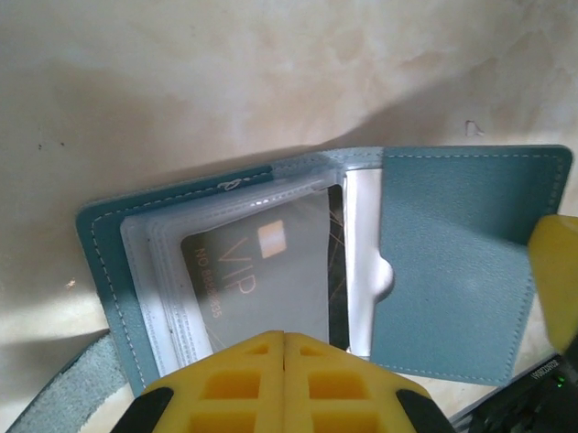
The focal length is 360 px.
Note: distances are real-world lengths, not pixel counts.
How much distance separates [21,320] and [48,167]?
4.3 centimetres

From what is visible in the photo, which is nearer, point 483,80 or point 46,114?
point 46,114

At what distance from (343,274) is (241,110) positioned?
66 millimetres

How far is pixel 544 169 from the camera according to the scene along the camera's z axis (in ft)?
0.377

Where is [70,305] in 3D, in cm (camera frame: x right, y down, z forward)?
(-6.2, 2.5, 10.0)

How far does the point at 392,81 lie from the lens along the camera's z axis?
133 mm

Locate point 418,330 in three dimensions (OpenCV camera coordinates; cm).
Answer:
(5.3, 4.7, 14.8)

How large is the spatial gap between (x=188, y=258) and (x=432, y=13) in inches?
4.79

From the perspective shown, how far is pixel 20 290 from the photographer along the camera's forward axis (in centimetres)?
9.2

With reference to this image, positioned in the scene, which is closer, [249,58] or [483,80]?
[249,58]

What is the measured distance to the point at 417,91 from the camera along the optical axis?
5.52 inches

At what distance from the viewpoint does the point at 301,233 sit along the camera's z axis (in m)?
0.111

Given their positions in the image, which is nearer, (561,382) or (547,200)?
(547,200)

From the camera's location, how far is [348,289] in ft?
0.446

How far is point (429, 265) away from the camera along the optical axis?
0.443 feet

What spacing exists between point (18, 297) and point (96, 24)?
0.072 metres

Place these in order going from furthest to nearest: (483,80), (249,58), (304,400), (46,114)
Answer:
(483,80) > (249,58) > (46,114) > (304,400)

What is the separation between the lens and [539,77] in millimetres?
179

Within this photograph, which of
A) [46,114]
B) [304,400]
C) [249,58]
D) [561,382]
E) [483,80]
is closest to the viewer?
[304,400]

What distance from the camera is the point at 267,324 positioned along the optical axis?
0.381 feet

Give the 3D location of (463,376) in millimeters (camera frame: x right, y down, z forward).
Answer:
(74, 68, 153)

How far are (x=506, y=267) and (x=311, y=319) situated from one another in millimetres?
72

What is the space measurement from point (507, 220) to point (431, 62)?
6.5cm
